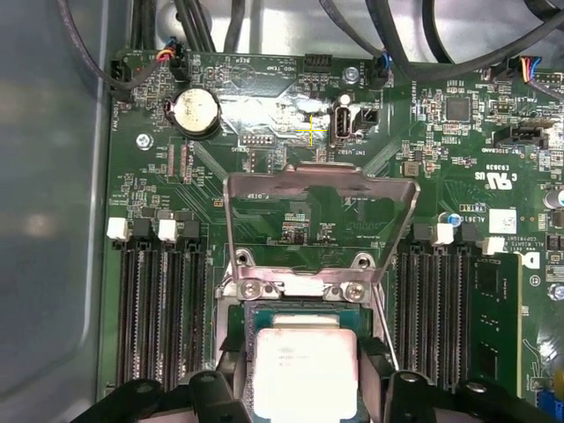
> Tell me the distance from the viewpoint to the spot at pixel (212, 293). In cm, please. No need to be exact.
16 cm.
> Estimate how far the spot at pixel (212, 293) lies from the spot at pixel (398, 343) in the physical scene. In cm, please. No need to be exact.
9 cm.
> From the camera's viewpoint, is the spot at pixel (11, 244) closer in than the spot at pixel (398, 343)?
Yes.
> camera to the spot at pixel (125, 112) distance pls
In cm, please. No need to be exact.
16 cm.
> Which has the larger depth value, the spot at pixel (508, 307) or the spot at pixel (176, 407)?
The spot at pixel (508, 307).
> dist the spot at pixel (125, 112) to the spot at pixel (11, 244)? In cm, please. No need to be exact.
8 cm.
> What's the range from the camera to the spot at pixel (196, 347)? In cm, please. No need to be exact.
16 cm.
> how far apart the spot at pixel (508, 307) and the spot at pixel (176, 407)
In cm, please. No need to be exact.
12 cm.
